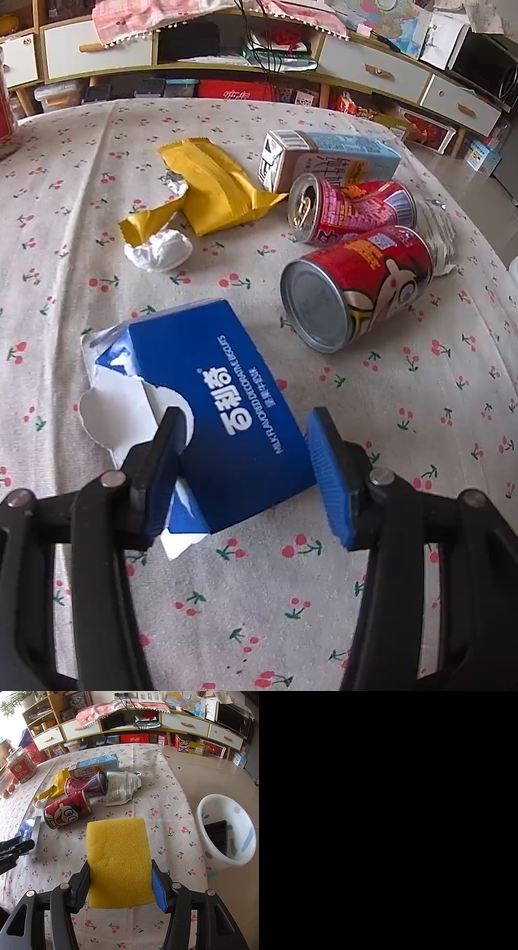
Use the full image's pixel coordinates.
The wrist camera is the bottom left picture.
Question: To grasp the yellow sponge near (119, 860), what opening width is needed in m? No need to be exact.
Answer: 0.06 m

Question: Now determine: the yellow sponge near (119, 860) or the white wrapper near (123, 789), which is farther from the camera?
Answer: the white wrapper

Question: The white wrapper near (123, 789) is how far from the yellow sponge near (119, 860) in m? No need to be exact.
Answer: 0.16 m

